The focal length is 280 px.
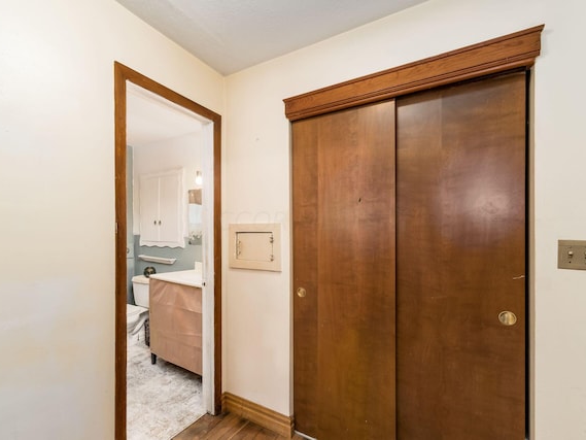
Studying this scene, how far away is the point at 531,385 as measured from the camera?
1224 millimetres

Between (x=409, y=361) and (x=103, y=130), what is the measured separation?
74.5 inches

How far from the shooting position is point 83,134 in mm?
1183

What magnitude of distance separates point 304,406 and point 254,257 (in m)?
0.98

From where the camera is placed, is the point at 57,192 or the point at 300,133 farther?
the point at 300,133

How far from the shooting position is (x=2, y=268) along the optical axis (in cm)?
96

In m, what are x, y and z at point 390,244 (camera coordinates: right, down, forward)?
(0.51, 0.13, 1.48)

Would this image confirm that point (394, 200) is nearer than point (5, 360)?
No

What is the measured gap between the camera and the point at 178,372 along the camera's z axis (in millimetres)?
2472

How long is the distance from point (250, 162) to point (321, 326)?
1158 mm

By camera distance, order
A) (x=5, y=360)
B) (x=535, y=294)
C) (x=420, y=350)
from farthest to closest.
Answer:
(x=420, y=350) → (x=535, y=294) → (x=5, y=360)

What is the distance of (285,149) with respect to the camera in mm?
1768

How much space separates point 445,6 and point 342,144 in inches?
30.6

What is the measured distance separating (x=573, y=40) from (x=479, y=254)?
91 centimetres

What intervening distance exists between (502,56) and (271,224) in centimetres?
140

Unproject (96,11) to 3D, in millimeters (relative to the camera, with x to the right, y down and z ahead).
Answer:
(-907, -956, 1230)

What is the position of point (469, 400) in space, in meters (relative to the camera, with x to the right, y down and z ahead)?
(0.82, 0.85, 1.33)

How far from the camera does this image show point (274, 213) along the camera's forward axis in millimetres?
1810

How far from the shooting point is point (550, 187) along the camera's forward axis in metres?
1.16

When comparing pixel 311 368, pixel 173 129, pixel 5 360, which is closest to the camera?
pixel 5 360

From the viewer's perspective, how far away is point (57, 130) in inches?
43.4

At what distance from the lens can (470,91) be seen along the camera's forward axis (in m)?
1.33

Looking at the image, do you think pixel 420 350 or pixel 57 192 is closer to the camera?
pixel 57 192
